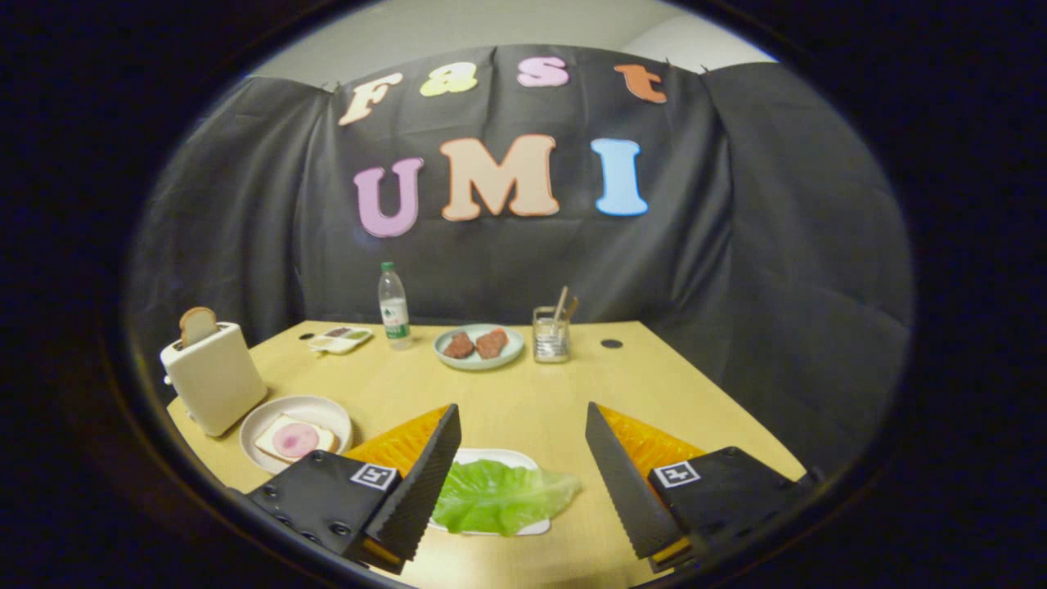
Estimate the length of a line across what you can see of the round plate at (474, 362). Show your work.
Actual size ≈ 21.6 cm
Edge pixels: (433, 347), (523, 347)
Size in the image = 523 - 433 = 90 px
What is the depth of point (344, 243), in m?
0.824
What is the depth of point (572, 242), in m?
0.822
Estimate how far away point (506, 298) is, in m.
0.882
